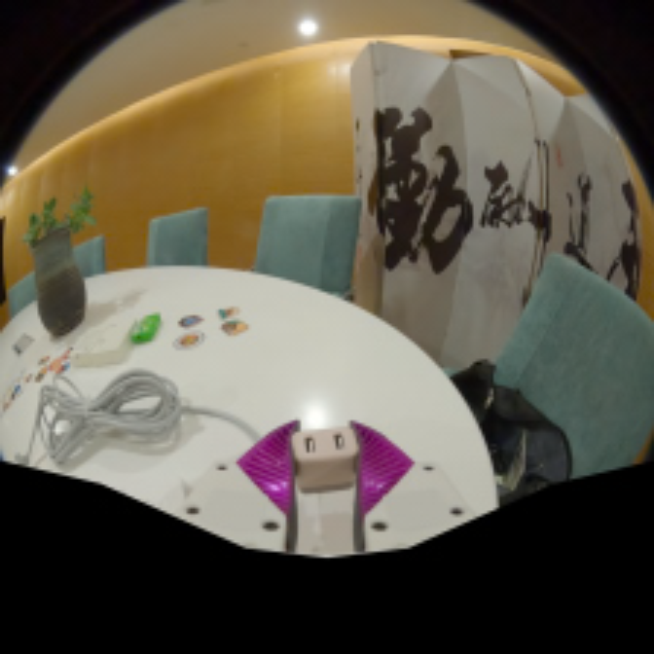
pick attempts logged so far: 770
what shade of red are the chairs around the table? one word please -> teal
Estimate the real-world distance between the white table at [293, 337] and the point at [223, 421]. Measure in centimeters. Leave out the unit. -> 18.7
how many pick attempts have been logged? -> 770 pick attempts
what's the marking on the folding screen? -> large black brush calligraphy
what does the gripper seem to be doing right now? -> holding a plug adapter over the table
